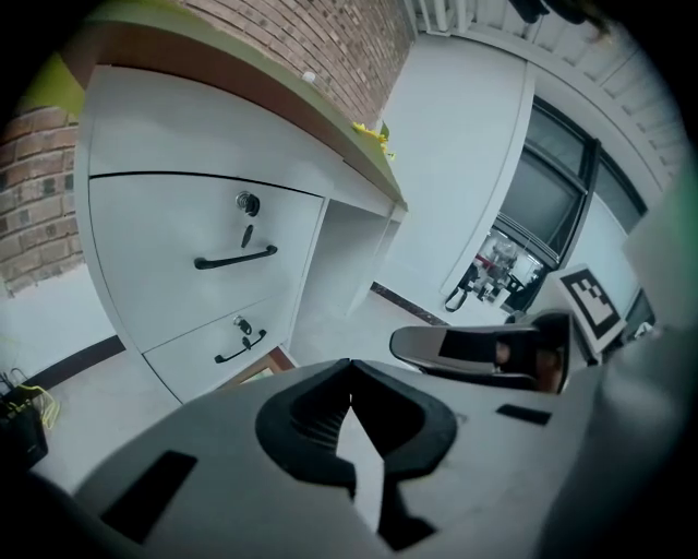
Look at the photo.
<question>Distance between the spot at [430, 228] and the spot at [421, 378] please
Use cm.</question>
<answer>131.8 cm</answer>
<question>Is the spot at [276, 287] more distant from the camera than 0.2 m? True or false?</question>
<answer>true</answer>
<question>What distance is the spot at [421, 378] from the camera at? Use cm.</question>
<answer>7.5 cm</answer>
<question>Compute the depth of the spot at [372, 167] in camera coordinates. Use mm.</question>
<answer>260 mm</answer>
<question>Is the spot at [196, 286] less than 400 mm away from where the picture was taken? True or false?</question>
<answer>true</answer>
